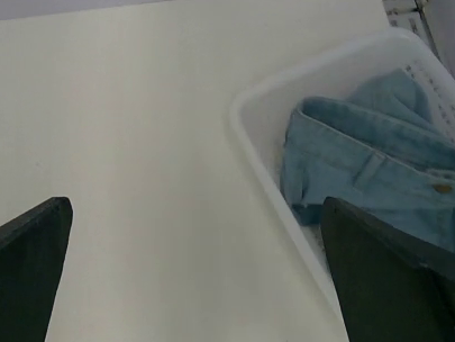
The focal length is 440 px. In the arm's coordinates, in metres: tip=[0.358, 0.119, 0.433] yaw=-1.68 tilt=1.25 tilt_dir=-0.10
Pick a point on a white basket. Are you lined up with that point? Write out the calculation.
White basket: pixel (254, 135)
Spot straight below the gripper: (212, 295)
Error right in the picture: about 0.055 m
Error up in the picture: about 0.180 m
Picture right, in the arm's axes = (cos(yaw), sin(yaw)) = (cos(-1.68), sin(-1.68)) = (-0.109, -0.994)
Picture up, in the arm's axes = (-sin(yaw), cos(yaw)) = (0.994, -0.109)
Move = error right * picture right + error up * picture up = 0.055 * (-0.109, -0.994) + 0.180 * (0.994, -0.109) = (0.173, -0.074) m
Goal = tip + move = (0.358, 0.119) + (0.173, -0.074) = (0.531, 0.045) m
Distance to move = sqrt(0.173^2 + (-0.074)^2) = 0.188 m
Lined up (within 0.02 m)? 0.188 >= 0.02, so no
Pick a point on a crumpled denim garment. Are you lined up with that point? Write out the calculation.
Crumpled denim garment: pixel (398, 169)
Spot straight below the gripper: (212, 295)
Error right in the picture: about 0.202 m
Error up in the picture: about 0.119 m
Picture right, in the arm's axes = (cos(yaw), sin(yaw)) = (cos(-1.68), sin(-1.68)) = (-0.109, -0.994)
Picture up, in the arm's axes = (-sin(yaw), cos(yaw)) = (0.994, -0.109)
Move = error right * picture right + error up * picture up = 0.202 * (-0.109, -0.994) + 0.119 * (0.994, -0.109) = (0.096, -0.214) m
Goal = tip + move = (0.358, 0.119) + (0.096, -0.214) = (0.454, -0.095) m
Distance to move = sqrt(0.096^2 + (-0.214)^2) = 0.235 m
Lined up (within 0.02 m)? 0.235 >= 0.02, so no
